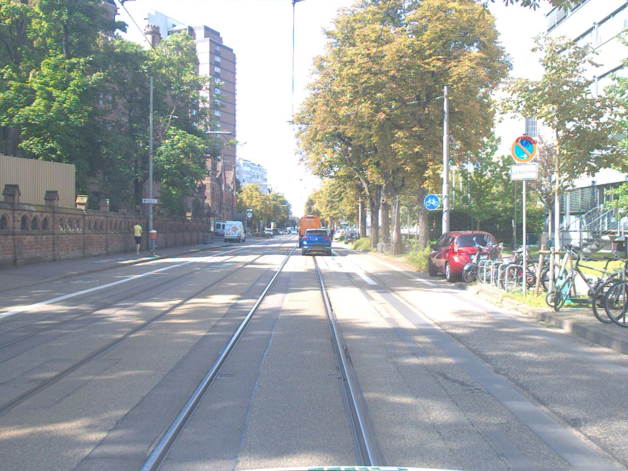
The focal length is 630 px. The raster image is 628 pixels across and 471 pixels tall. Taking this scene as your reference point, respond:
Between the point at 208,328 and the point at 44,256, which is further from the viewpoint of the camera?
the point at 44,256

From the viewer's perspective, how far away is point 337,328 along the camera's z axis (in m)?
9.80

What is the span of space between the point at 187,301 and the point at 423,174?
17439mm

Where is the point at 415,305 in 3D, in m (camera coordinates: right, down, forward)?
(2.07, 1.37, 12.86)

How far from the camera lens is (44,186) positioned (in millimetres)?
31576

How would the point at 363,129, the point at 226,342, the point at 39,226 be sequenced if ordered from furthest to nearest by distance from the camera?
the point at 363,129
the point at 39,226
the point at 226,342

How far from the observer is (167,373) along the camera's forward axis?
6757mm

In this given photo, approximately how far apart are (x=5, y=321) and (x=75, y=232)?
19171 mm

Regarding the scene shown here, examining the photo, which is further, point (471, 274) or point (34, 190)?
point (34, 190)

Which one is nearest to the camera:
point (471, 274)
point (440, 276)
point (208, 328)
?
point (208, 328)

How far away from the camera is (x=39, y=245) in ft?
82.4

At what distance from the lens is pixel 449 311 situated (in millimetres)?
12076

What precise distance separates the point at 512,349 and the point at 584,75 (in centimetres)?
692

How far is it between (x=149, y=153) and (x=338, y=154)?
15.5 metres

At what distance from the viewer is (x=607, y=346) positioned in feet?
29.1

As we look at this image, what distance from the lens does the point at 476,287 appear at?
53.6ft

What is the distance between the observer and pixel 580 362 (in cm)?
765

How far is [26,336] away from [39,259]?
57.5 feet

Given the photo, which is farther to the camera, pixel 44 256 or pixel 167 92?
pixel 167 92

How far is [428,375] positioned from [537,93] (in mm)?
9000

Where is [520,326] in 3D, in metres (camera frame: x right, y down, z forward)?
(3.39, 1.42, 10.36)

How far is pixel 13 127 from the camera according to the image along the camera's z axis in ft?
127

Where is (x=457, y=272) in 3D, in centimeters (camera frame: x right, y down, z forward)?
(445, 110, 1951)
